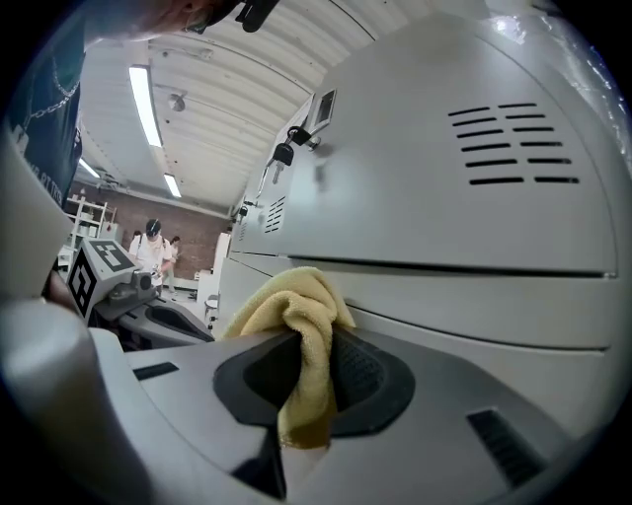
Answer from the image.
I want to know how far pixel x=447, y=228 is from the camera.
Around 2.4 inches.
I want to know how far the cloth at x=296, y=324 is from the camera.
Around 3.6 inches.
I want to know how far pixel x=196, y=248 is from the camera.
Around 151.4 inches.
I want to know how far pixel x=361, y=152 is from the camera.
Around 4.3 inches.
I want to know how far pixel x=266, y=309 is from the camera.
Around 3.8 inches.
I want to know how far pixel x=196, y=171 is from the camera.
Around 94.1 inches.
